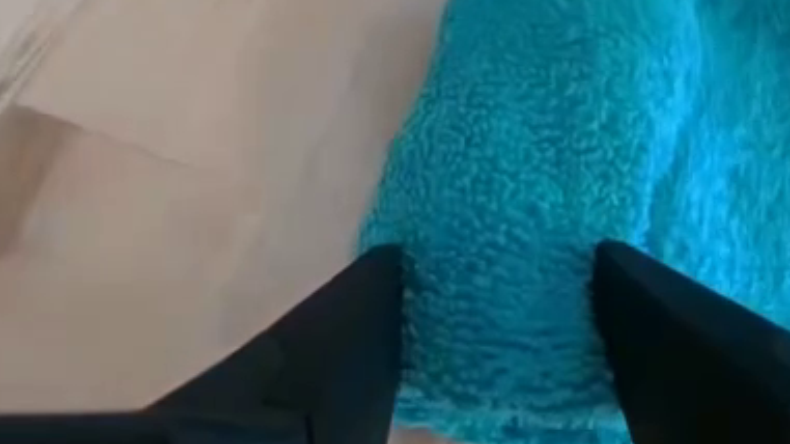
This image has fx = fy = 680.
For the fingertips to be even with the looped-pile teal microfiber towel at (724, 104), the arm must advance 4.9 cm.
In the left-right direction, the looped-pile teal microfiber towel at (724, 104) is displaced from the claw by 5.4 cm right.
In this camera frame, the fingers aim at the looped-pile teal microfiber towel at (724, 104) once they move up.
